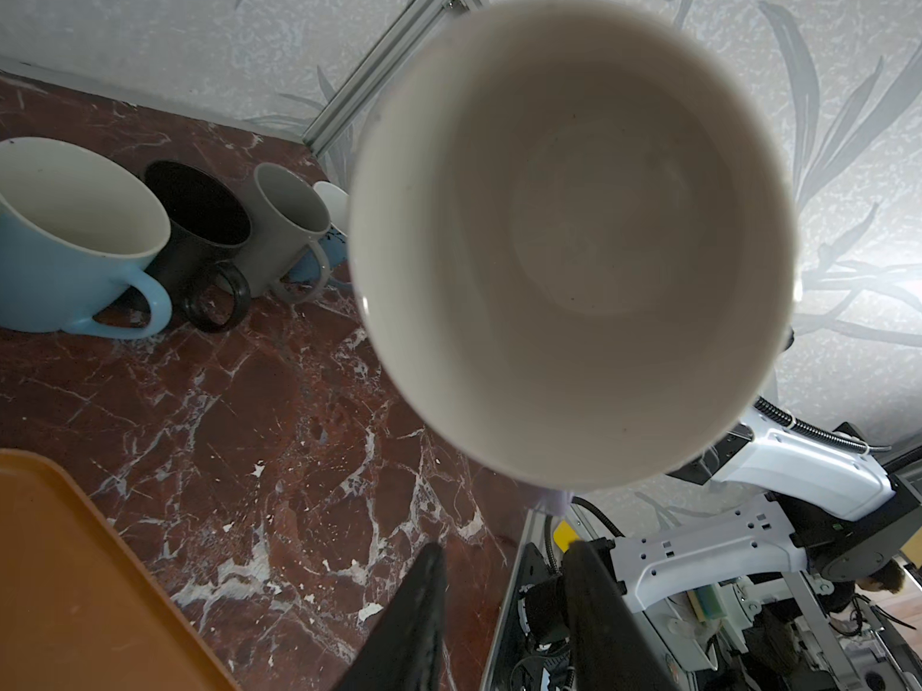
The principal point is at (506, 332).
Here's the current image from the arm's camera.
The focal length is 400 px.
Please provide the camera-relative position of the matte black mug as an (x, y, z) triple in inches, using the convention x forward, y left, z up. [12.5, 9.8, 2.4]
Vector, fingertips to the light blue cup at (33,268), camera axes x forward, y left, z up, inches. [5.4, 10.8, 3.4]
